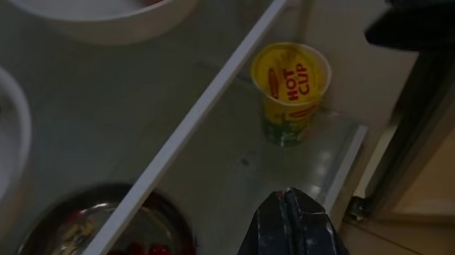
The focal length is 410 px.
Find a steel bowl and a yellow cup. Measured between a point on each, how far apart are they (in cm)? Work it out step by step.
Steel bowl: pixel (59, 237), depth: about 41.1 cm
Yellow cup: pixel (291, 72), depth: about 44.5 cm
Gap across the image: about 29.4 cm
Depth gap = 44.5 - 41.1 = 3.4 cm
Total distance = sqrt(gap across the image^2 + depth gap^2) = sqrt(29.4^2 + 3.4^2) = 29.6 cm
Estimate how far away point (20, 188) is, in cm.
21.5
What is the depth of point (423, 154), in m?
0.522
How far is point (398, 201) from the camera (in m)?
0.698
